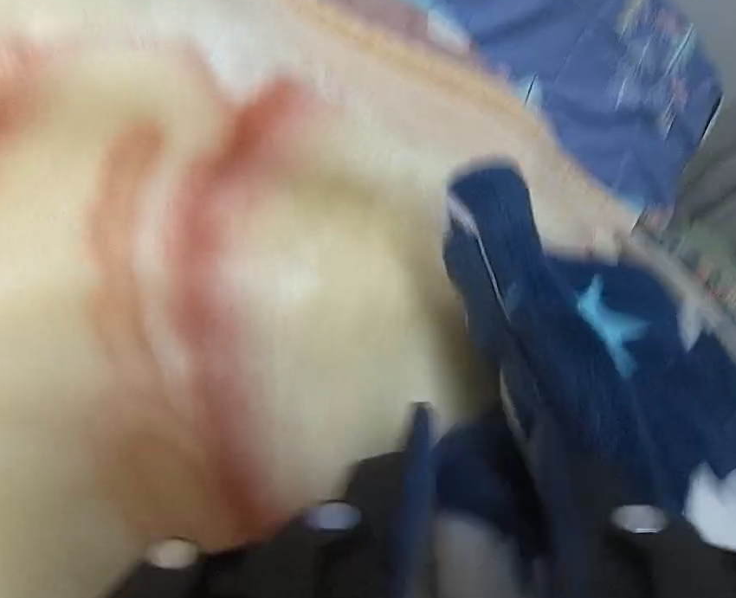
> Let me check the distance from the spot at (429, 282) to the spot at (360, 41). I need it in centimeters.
About 36.6 cm
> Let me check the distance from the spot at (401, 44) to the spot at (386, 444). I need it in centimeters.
About 46.0 cm
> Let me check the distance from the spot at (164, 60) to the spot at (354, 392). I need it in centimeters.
About 10.5 cm
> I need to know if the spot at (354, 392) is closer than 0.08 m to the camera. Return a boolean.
False
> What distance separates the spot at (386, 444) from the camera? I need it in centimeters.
About 12.6 cm
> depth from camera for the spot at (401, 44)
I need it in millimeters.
About 485 mm
